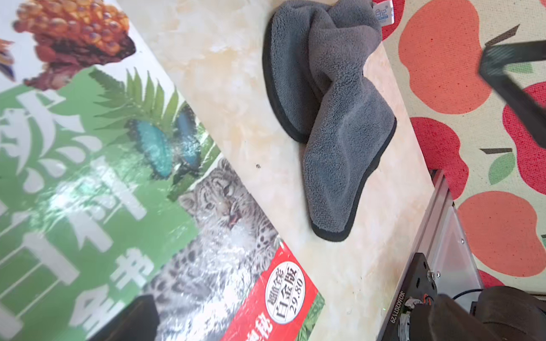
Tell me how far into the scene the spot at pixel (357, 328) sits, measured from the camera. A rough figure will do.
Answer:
approx. 29 centimetres
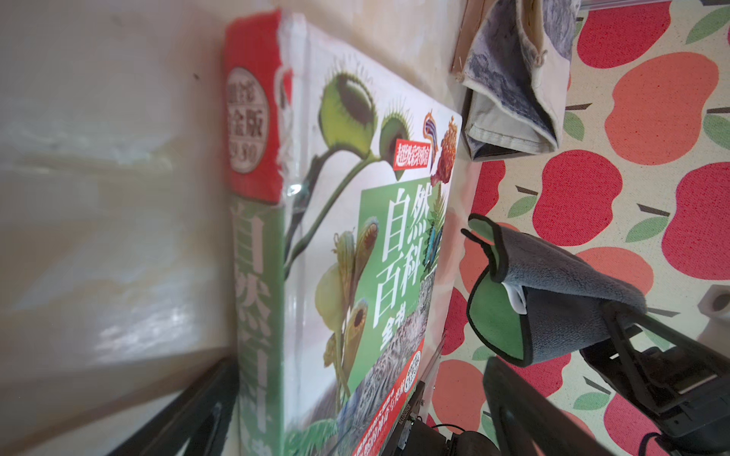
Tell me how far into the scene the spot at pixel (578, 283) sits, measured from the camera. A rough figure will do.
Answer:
approx. 26 centimetres
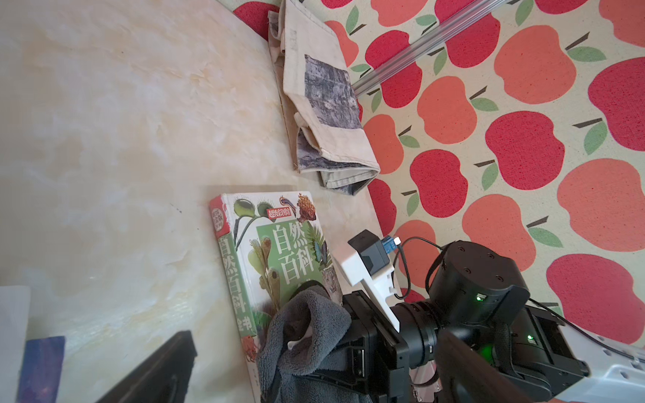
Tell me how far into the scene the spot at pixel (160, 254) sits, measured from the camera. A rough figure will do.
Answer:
approx. 22 centimetres
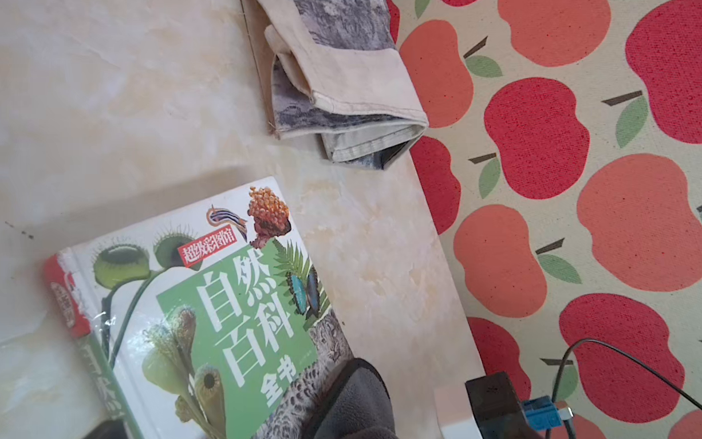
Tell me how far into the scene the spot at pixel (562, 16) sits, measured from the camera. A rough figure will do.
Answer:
approx. 63 centimetres
